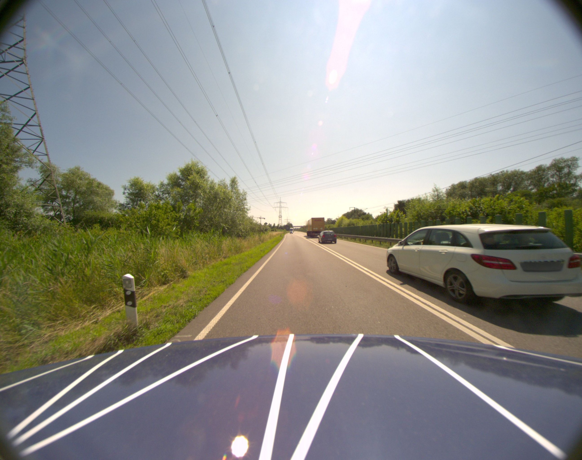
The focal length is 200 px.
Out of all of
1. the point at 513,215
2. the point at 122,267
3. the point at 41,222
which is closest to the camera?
the point at 122,267

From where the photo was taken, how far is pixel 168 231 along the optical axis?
38.6 feet

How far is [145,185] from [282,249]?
11501mm

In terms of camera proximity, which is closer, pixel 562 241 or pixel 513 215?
pixel 562 241

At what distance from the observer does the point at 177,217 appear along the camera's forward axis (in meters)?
13.4

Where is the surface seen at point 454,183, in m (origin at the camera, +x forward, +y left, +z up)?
(63.31, -50.25, 14.97)

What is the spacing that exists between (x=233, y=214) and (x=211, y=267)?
14.0 metres

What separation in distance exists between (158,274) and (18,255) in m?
3.59

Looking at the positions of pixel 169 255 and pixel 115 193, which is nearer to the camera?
pixel 169 255

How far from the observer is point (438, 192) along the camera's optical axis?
55.6ft

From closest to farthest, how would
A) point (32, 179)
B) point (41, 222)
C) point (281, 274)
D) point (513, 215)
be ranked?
point (281, 274)
point (513, 215)
point (41, 222)
point (32, 179)

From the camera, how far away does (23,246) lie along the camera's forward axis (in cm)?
617

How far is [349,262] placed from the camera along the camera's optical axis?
1035 cm

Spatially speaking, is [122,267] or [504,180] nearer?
[122,267]

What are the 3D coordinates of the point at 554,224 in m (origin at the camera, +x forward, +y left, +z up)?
(9.77, -12.53, 0.39)

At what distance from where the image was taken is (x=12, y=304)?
10.1 feet

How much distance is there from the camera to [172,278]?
262 inches

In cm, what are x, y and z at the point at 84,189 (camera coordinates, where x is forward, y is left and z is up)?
(3176, 3233, 673)

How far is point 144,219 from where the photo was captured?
1295 centimetres

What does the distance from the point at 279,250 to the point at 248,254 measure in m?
4.19

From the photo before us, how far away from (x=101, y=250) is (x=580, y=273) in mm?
11466

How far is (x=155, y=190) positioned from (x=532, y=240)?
19.9 m

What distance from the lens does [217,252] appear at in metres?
11.2
